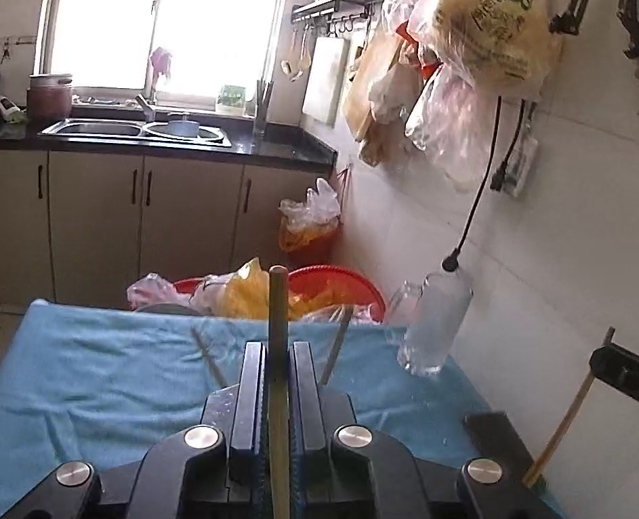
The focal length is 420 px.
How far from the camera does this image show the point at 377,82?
1013 millimetres

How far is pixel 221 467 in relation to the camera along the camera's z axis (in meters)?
0.074

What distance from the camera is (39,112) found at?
1409 mm

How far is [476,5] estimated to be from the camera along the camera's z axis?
1.742 feet

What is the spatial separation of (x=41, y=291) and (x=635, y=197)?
1.890 m

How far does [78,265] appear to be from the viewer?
1450 millimetres

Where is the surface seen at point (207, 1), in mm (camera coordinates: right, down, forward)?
(-514, -1252, 1683)

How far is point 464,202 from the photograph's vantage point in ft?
2.833

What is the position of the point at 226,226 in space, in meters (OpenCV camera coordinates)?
(-0.353, -0.125, 1.562)

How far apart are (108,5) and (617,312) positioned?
2207 mm

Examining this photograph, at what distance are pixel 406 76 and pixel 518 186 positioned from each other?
0.452 meters

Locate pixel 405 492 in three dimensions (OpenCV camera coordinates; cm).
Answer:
(1.6, 4.0, 6.3)

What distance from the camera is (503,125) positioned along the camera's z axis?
2.406 feet

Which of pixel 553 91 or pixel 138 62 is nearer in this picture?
pixel 553 91

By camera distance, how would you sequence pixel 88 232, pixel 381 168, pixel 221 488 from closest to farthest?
pixel 221 488 → pixel 381 168 → pixel 88 232

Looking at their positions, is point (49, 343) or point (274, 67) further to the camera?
point (274, 67)

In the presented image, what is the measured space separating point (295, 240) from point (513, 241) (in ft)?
2.708

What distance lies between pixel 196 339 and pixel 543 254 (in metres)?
0.590

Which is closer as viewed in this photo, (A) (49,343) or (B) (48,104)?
(A) (49,343)

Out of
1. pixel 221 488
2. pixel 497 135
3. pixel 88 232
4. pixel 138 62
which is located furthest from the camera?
pixel 138 62

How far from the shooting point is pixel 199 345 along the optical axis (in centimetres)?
58.4

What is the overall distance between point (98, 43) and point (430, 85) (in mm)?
1698

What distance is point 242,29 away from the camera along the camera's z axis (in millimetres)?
1801
